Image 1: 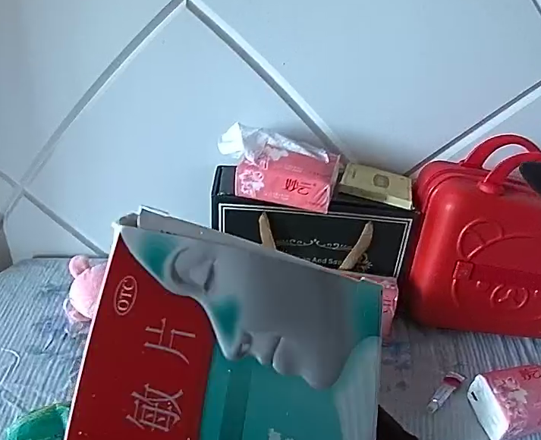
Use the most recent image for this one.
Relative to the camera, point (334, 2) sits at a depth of 61.0cm.
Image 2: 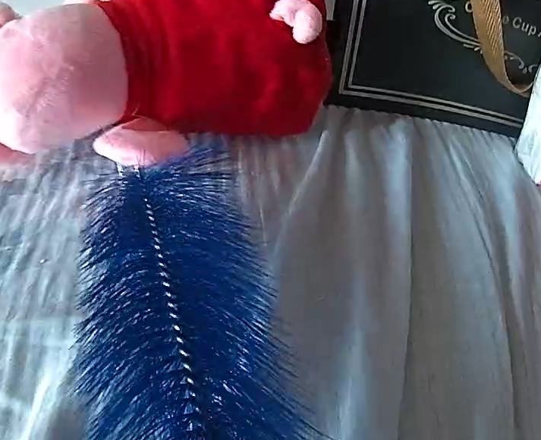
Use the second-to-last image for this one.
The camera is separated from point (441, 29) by 62.0cm.
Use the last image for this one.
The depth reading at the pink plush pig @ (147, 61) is 20.5cm.
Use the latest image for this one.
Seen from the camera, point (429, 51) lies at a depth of 27.7cm.
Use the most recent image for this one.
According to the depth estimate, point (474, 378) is 16.5cm from the camera.
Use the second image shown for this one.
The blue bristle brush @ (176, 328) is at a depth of 13.2cm.
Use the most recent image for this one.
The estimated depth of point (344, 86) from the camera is 29.7cm.
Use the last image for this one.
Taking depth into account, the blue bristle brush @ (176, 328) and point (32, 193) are 13.9cm apart.
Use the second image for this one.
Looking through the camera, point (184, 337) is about 13.0cm away.
